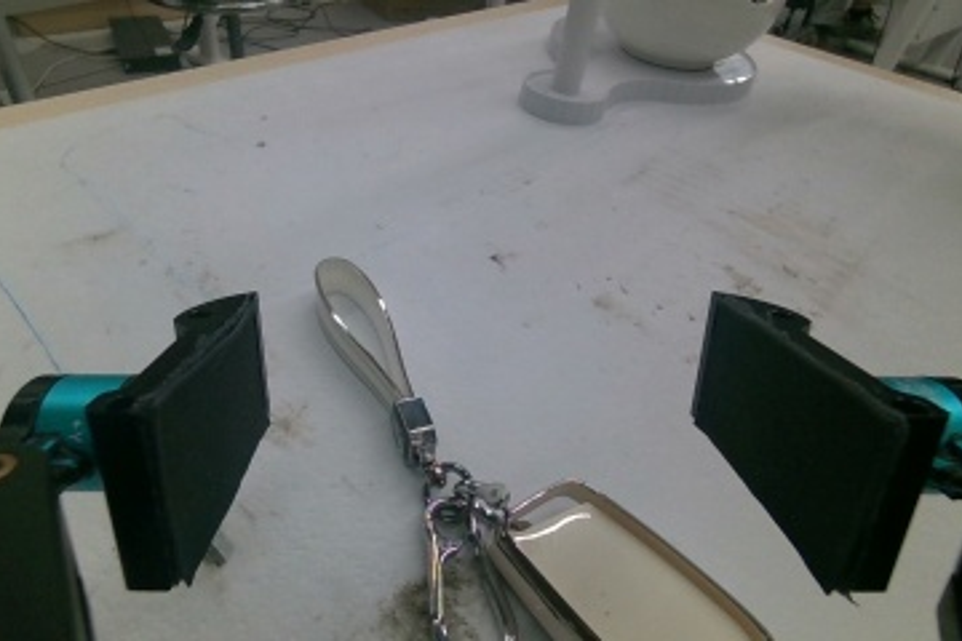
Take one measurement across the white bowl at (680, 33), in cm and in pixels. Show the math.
Real size ≈ 10.4 cm
Edge pixels: (613, 34), (762, 34)
Apparent size = 762 − 613 = 149 px
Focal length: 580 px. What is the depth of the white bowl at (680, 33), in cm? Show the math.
Distance = focal length × real size ÷ apparent size = 580 × 10.4 ÷ 149 = 40.5 cm
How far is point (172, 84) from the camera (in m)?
0.378
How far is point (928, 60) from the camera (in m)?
2.257
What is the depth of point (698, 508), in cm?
18.2
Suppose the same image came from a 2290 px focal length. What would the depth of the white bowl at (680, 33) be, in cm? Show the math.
Distance = focal length × real size ÷ apparent size = 2290 × 10.4 ÷ 149 = 159.8 cm
